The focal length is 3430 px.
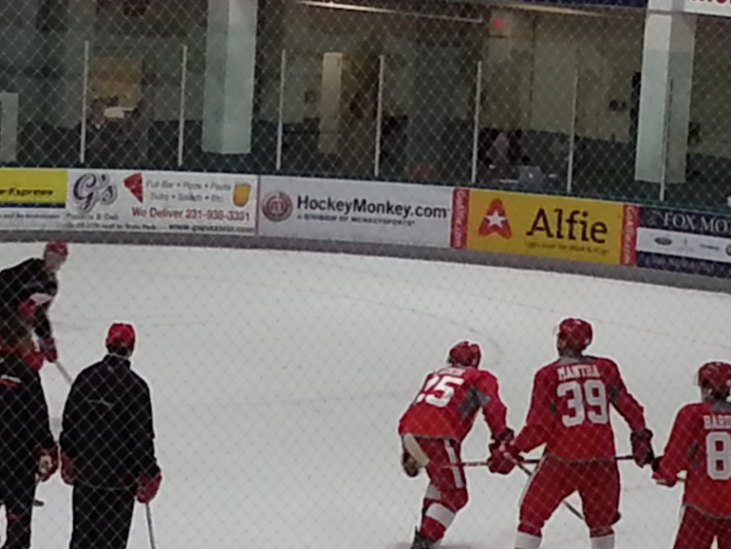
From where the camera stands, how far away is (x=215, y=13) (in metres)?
32.3

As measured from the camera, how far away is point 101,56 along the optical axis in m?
30.4

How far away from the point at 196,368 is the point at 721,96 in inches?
481

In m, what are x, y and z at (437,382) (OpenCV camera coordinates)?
(0.29, 0.44, 14.02)

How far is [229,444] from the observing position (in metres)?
17.0

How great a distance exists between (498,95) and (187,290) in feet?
32.9

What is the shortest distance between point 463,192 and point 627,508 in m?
13.7

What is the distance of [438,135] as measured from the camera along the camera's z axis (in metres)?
30.6

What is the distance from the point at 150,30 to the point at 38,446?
811 inches

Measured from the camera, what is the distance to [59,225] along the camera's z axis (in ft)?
94.1

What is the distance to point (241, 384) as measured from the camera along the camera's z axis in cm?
1948

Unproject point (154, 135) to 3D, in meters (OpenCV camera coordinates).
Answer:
(-1.82, -1.20, 29.53)

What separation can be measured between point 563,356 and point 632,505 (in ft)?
9.14

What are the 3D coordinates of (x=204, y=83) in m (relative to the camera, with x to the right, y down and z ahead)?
(-1.47, -1.75, 31.28)

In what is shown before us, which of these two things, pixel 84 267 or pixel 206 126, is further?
pixel 206 126

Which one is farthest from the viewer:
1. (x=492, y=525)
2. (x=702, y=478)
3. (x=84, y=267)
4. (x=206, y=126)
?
(x=206, y=126)

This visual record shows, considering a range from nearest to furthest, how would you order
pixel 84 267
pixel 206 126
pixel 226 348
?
1. pixel 226 348
2. pixel 84 267
3. pixel 206 126

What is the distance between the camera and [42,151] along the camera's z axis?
1140 inches

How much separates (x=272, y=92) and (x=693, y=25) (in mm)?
4176

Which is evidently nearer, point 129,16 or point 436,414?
point 436,414

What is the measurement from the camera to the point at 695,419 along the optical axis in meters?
12.2

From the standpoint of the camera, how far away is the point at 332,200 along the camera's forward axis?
29.6 metres
